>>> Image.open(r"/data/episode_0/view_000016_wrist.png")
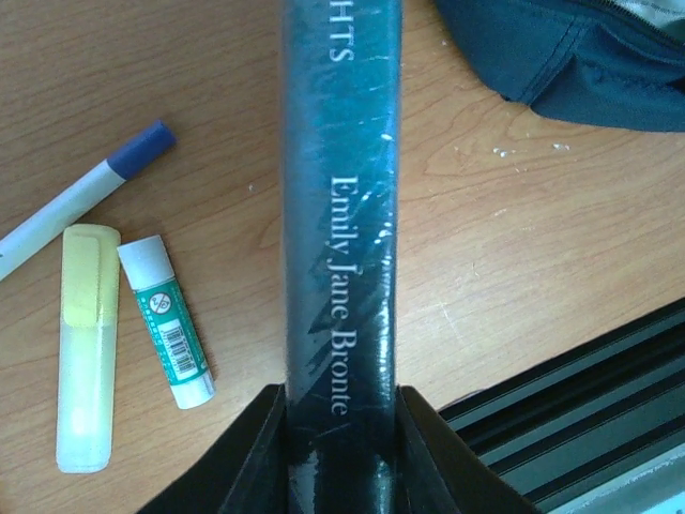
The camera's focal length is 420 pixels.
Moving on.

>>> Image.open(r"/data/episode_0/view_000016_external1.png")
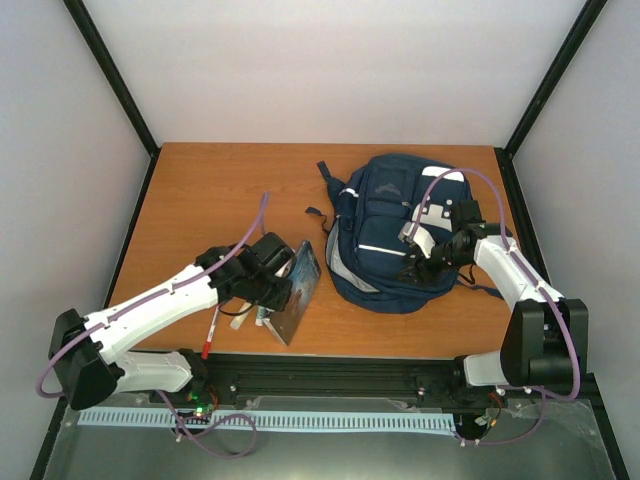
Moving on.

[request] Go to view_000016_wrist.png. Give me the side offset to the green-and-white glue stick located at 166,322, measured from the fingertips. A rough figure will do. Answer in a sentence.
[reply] The lateral shift required before the jaws line up with the green-and-white glue stick located at 166,322 is 3 in to the left.
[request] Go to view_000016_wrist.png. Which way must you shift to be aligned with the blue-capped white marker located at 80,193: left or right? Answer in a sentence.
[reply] Relative to the gripper, the blue-capped white marker located at 80,193 is on the left.
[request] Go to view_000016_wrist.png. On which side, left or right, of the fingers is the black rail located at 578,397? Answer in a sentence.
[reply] For alignment with the black rail located at 578,397, the direction of travel is right.
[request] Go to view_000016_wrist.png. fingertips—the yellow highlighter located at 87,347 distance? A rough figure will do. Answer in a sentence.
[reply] From the fingertips, the distance to the yellow highlighter located at 87,347 comes to 6 in.
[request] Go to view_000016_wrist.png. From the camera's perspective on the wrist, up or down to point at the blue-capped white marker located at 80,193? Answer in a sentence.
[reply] From the wrist cam's viewpoint, getting the tool on the blue-capped white marker located at 80,193 means going up.
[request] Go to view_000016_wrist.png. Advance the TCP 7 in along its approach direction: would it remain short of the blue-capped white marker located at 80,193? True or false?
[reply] false
